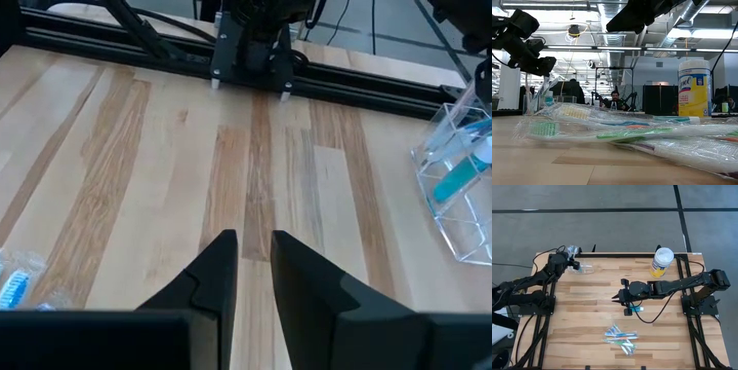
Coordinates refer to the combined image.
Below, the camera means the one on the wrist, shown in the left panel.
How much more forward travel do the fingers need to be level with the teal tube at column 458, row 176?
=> I'd say 27.3 cm.
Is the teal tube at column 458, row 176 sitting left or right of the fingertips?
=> That's right.
